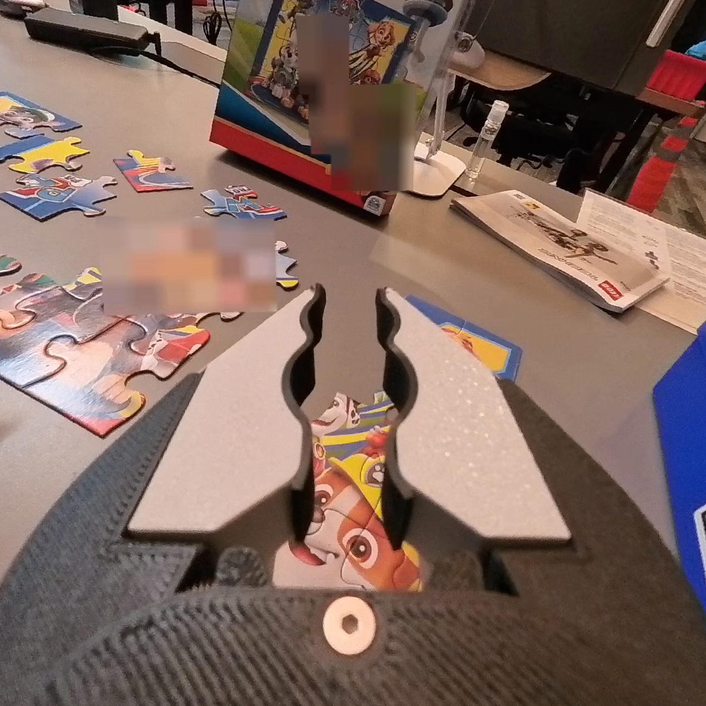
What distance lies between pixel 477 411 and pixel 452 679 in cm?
4.7

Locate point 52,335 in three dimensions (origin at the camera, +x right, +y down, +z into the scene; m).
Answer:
(-0.151, -0.010, 0.214)

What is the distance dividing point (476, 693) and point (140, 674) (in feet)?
0.117

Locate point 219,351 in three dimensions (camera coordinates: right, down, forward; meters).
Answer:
(-0.073, -0.002, 0.234)

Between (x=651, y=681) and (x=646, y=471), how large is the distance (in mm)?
243

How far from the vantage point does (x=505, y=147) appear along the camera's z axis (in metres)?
1.978

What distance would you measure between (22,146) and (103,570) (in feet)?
1.317

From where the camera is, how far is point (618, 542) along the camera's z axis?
0.064 m

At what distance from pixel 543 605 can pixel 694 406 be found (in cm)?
25.0

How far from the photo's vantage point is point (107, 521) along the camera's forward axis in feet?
0.218

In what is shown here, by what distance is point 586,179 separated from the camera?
1.900 m

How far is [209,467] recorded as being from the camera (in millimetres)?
75

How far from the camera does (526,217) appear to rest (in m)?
0.465

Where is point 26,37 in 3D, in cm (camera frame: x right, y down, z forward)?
(-40.4, -39.2, 50.5)

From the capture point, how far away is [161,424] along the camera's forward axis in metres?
0.082

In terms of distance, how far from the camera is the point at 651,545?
0.064 meters

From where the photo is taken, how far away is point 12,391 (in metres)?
0.189
